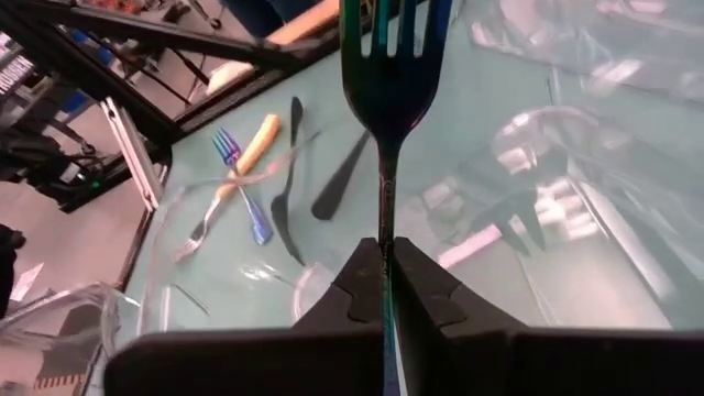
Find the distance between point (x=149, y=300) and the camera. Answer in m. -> Somewhere near 0.362m.
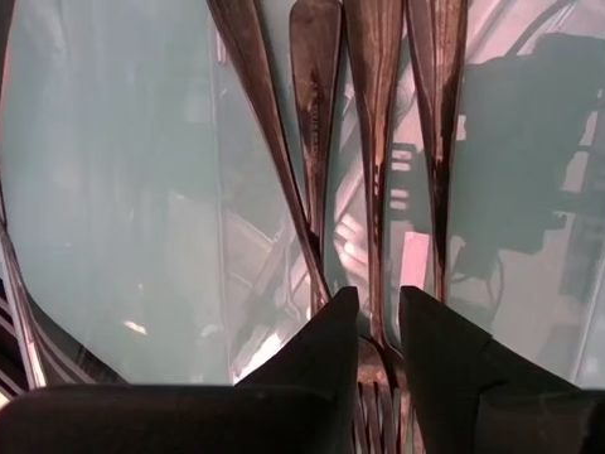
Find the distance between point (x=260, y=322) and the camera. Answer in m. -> Somewhere near 0.193m.
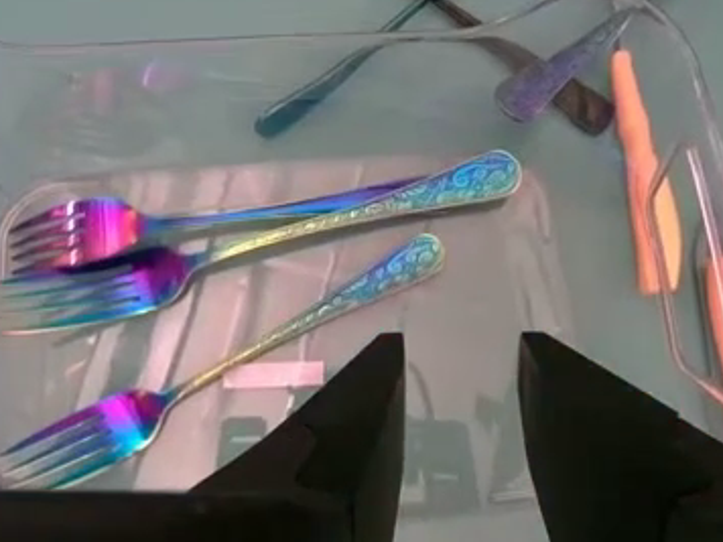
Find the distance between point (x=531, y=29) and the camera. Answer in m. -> Somewhere near 0.299m.
